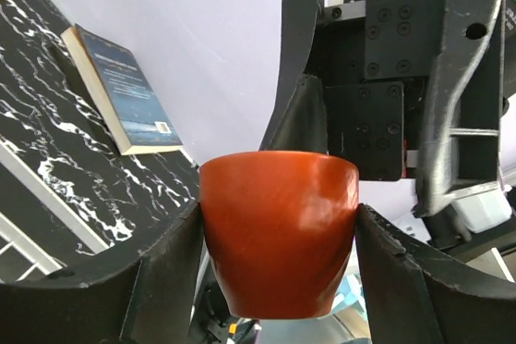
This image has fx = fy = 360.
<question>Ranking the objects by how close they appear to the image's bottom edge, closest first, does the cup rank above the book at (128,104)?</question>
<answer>Yes</answer>
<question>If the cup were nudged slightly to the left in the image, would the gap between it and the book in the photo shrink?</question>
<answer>Yes</answer>
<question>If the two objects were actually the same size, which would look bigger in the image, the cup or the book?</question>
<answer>The cup</answer>
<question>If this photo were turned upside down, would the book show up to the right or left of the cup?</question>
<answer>Right</answer>
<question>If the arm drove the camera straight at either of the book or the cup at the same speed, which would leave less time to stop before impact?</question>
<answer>The cup</answer>
